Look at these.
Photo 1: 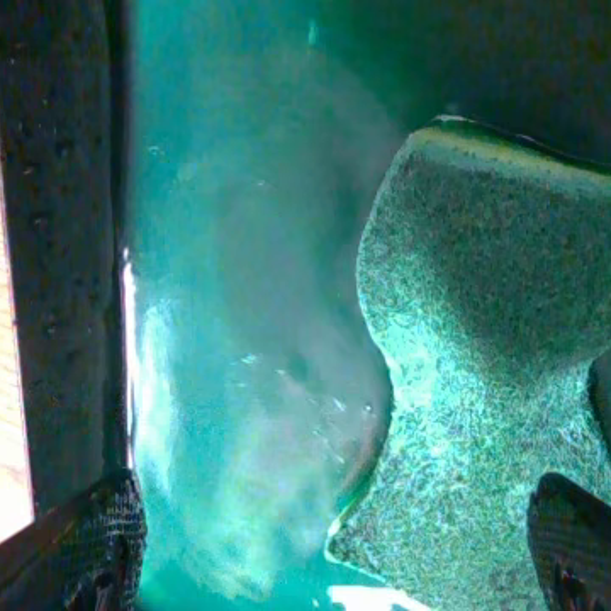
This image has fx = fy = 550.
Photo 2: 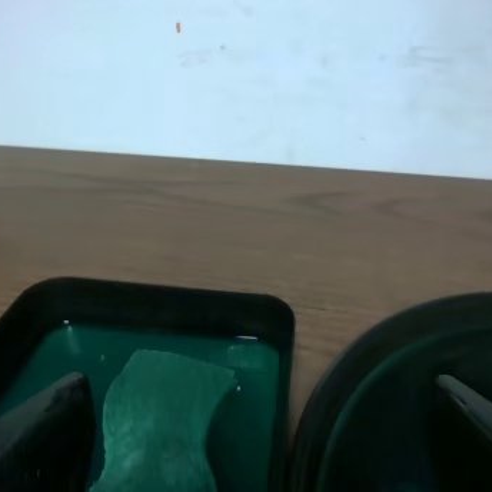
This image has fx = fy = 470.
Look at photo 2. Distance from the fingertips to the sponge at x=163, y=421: eighteen centimetres.
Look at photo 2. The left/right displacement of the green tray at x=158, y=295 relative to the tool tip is seven centimetres to the left.
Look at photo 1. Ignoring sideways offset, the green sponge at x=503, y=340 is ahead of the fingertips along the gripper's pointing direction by three centimetres.
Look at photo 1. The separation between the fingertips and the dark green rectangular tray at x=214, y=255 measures nine centimetres.
